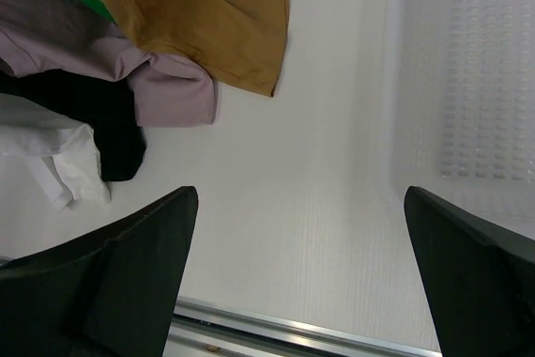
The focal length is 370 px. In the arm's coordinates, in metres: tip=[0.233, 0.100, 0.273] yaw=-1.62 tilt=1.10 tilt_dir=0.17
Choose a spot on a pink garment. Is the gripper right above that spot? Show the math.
Pink garment: pixel (49, 30)
Going straight down, the gripper lands at: (400, 208)
Error right in the image: about -0.367 m
Error up in the image: about 0.206 m
Image right, in the arm's axes = (cos(yaw), sin(yaw)) = (cos(-1.62), sin(-1.62)) = (-0.049, -0.999)
Image up, in the arm's axes = (-sin(yaw), cos(yaw)) = (0.999, -0.049)
Move = error right * image right + error up * image up = -0.367 * (-0.049, -0.999) + 0.206 * (0.999, -0.049) = (0.224, 0.357) m
Target = tip + move = (0.233, 0.100) + (0.224, 0.357) = (0.457, 0.457) m
Length of the move = sqrt(0.224^2 + 0.357^2) = 0.421 m
Lined up (within 0.02 m)? 0.421 >= 0.02, so no
